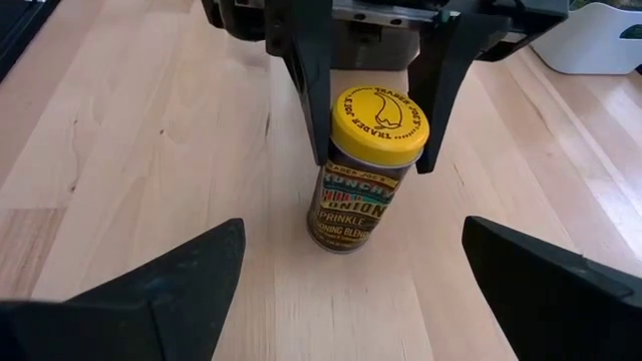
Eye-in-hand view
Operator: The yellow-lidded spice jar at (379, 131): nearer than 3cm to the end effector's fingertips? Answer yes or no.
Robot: no
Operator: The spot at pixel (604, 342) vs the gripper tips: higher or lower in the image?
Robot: lower
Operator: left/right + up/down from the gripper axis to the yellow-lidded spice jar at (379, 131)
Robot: right by 1.7cm; up by 2.6cm
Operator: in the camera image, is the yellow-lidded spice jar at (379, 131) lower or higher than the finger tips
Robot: higher
